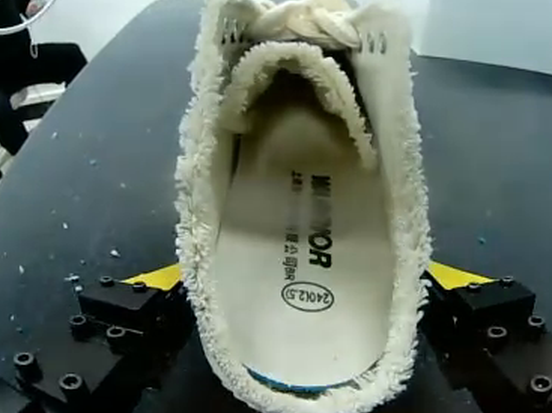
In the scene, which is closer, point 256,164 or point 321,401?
point 321,401

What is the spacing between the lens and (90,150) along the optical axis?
0.191 m

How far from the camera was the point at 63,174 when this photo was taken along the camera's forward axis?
0.175 meters

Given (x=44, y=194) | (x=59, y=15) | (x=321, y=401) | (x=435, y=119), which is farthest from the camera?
(x=59, y=15)

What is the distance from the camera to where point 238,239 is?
0.119 meters

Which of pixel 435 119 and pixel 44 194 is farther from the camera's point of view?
pixel 435 119

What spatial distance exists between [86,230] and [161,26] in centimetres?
35.2

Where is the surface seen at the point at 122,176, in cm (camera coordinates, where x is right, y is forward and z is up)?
(-9.3, 17.5, 1.5)

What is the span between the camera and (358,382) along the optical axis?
0.077 meters

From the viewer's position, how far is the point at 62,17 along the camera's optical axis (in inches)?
45.27

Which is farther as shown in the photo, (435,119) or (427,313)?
(435,119)

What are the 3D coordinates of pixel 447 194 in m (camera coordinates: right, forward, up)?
(0.100, 0.167, 0.004)

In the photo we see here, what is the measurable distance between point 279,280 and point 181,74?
9.02 inches

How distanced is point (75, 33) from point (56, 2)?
0.222 metres

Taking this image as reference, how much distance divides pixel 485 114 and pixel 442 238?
0.160 metres

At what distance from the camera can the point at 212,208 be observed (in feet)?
0.342

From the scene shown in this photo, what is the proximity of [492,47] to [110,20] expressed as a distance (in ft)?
5.229

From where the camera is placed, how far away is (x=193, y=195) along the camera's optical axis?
0.312 ft

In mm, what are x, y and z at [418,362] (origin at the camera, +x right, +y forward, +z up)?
(54, 108, -66)

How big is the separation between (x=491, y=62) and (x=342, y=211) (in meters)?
0.363

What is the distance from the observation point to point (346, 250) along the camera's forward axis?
116 mm

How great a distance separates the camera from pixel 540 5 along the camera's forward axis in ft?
0.791

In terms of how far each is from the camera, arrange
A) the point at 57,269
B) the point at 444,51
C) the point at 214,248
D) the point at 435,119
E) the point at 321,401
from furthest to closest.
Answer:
the point at 444,51 → the point at 435,119 → the point at 57,269 → the point at 214,248 → the point at 321,401
